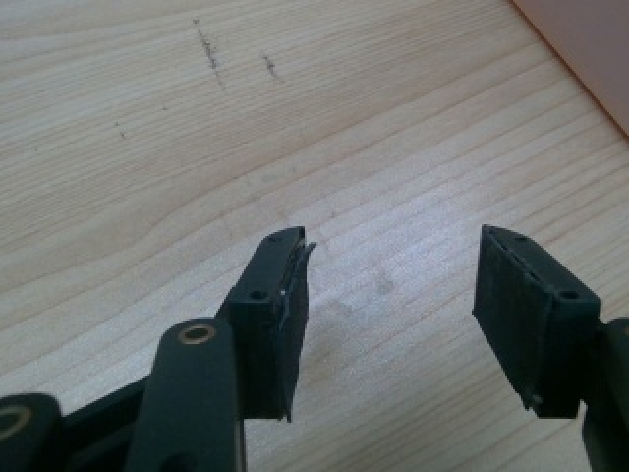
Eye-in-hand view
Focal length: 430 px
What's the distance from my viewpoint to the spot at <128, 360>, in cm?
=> ~13.5 cm
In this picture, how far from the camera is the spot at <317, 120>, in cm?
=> ~16.4 cm
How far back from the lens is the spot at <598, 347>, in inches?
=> ~2.6 in
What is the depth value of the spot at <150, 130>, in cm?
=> ~16.6 cm
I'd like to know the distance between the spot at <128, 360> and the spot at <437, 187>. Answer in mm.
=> ~117 mm
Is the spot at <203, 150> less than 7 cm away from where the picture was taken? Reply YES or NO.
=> NO
